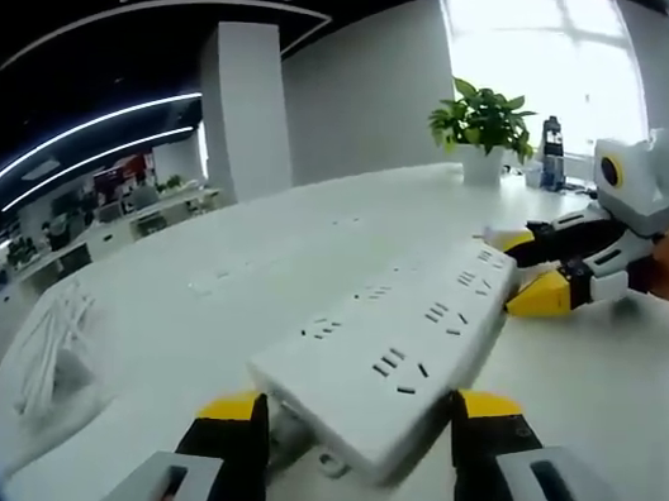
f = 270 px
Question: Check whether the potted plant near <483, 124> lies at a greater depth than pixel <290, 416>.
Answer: yes

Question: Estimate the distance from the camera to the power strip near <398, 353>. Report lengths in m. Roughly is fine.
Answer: 0.11 meters

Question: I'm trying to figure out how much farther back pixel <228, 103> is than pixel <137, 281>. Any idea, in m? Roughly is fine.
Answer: 2.18 meters

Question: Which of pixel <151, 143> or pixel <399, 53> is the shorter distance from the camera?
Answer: pixel <399, 53>

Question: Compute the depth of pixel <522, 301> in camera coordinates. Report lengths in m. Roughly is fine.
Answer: 0.16 meters

